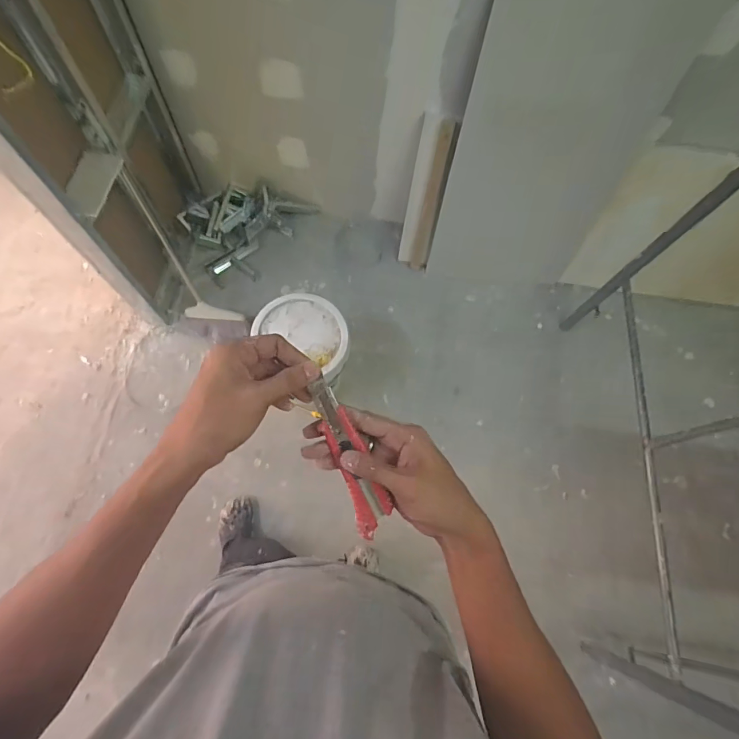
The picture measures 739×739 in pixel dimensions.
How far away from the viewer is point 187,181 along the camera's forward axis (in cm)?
161.0

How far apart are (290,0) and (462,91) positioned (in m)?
0.508

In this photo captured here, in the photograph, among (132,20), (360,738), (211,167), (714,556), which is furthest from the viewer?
(211,167)

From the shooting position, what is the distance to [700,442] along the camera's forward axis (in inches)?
55.76

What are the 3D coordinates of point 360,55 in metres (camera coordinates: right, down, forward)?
(-0.025, -0.902, 1.211)

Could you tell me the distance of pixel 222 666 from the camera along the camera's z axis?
31.1cm

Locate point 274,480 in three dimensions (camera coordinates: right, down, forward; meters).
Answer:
(-0.321, 0.375, 1.430)

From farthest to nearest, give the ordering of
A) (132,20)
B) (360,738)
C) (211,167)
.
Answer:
(211,167), (132,20), (360,738)

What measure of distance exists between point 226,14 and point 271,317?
82.6 cm

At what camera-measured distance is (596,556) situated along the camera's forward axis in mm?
1305

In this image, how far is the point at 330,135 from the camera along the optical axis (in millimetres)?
1458

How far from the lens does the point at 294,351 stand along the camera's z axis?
1.253 feet

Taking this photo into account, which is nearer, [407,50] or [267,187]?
[407,50]

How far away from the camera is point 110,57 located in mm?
1165

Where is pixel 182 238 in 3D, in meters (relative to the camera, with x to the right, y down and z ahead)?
(-0.718, -0.501, 1.618)

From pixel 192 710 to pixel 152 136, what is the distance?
1571 millimetres

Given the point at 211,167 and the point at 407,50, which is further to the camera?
the point at 211,167

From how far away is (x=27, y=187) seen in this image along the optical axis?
0.943m

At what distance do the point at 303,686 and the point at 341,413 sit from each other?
20.5 cm

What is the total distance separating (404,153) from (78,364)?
138.7 centimetres

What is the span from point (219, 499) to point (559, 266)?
1.514m

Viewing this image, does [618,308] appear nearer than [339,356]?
No

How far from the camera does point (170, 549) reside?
55.68 inches
